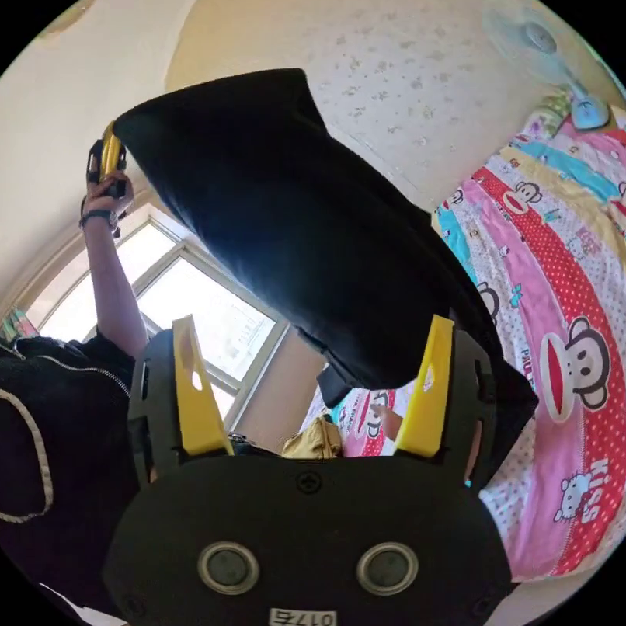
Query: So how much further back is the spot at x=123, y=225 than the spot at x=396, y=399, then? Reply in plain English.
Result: The spot at x=123, y=225 is farther by 0.85 metres.
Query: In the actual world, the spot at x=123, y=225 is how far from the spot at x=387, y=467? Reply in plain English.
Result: It's about 2.44 metres.
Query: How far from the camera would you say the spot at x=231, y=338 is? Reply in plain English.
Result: Somewhere near 1.66 metres.
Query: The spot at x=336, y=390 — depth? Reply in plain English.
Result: 0.91 metres, roughly.
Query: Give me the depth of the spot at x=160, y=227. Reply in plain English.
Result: Roughly 1.73 metres.
